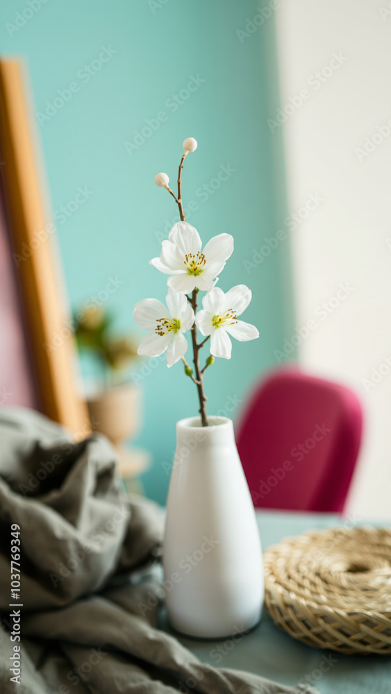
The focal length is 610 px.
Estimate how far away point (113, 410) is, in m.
1.938
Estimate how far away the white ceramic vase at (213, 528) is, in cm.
65.4
